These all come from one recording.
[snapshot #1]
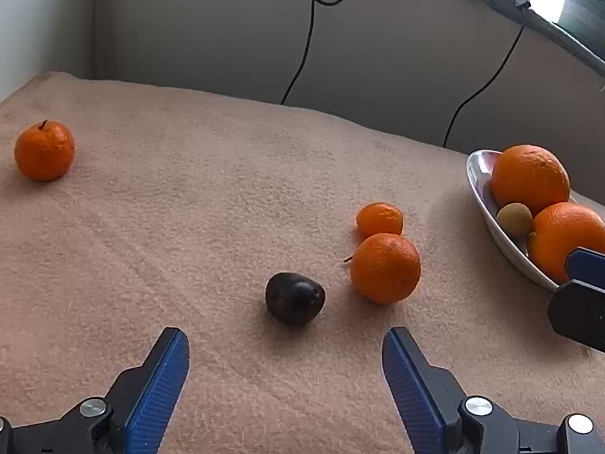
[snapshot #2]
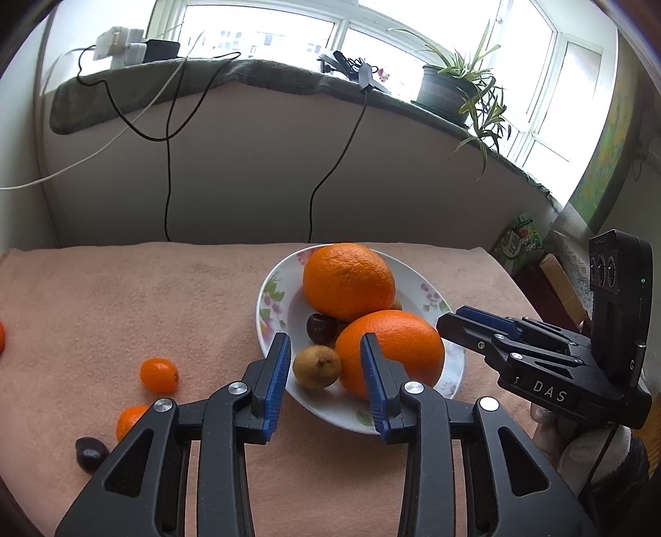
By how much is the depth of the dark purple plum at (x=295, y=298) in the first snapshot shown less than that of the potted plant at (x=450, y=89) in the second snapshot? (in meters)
0.210
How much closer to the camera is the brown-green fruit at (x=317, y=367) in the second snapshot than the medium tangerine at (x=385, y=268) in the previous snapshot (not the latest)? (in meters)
0.043
